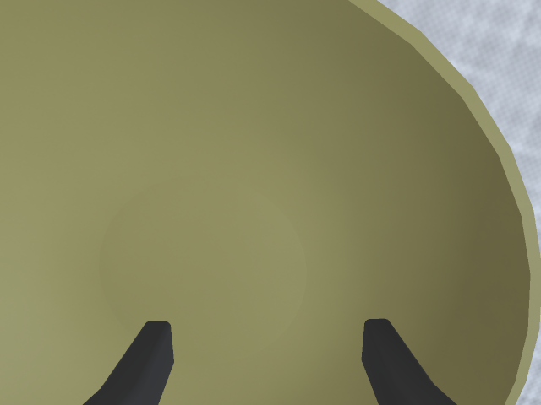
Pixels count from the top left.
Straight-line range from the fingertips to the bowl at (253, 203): 4.7 cm.
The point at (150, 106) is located 8.1 cm from the end effector's fingertips.
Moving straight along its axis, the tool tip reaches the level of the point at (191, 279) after 3.3 cm.
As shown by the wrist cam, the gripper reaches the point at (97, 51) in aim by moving up.
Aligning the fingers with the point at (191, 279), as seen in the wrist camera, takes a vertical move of 0.3 cm up.
